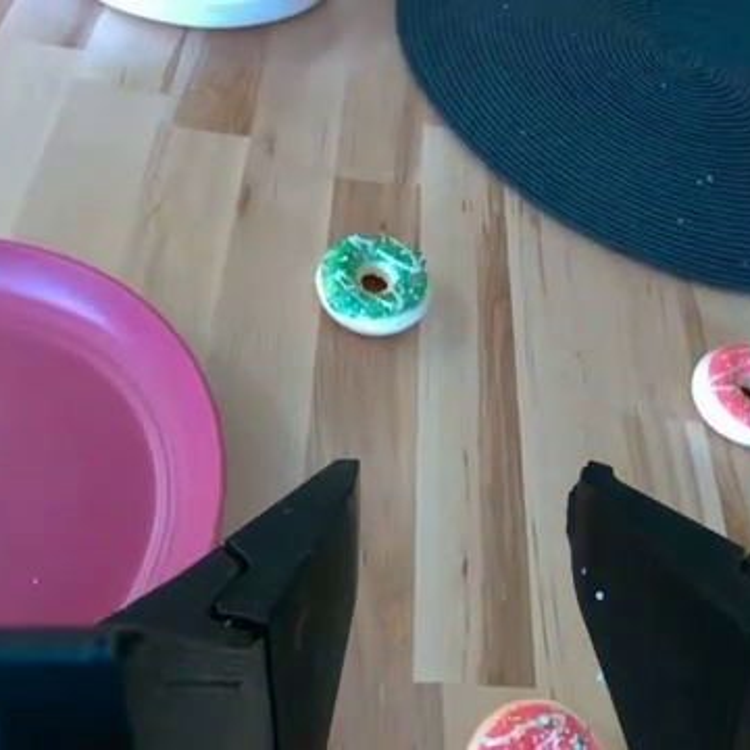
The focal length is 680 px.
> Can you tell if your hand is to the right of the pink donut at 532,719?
Nope.
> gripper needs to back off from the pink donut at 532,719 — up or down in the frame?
Up.
